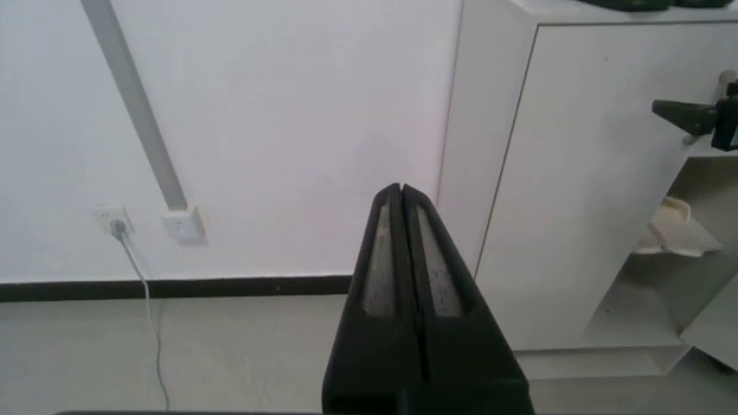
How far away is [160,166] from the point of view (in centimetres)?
61.8

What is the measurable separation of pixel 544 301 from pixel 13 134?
0.841 metres

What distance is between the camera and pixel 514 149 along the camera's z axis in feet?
1.276

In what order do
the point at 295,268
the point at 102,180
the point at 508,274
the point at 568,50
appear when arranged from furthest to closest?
the point at 295,268
the point at 102,180
the point at 508,274
the point at 568,50

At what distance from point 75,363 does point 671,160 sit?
0.999m

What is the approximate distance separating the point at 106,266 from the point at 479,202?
28.44 inches

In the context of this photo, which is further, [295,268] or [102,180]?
[295,268]

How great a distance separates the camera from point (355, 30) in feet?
1.746

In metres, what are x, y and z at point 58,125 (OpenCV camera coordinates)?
(-0.471, -0.125, 0.579)

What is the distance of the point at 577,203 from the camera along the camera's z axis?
1.452 ft

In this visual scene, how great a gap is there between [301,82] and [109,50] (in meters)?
0.254

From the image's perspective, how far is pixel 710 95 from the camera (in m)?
0.372

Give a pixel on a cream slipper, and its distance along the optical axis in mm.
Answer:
(678, 228), 608 mm

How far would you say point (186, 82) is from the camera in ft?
1.823

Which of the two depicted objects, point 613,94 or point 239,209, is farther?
point 239,209

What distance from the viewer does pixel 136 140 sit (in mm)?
599

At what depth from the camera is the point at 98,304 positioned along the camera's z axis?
0.798m

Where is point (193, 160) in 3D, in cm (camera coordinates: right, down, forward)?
(-28.8, -7.7, 63.0)
